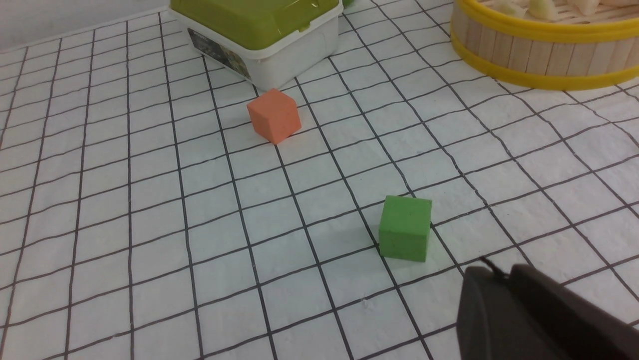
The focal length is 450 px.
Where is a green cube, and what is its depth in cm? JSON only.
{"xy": [405, 229], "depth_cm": 32.2}
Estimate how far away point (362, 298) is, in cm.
32.9
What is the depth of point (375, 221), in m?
0.374
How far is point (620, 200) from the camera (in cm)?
36.9
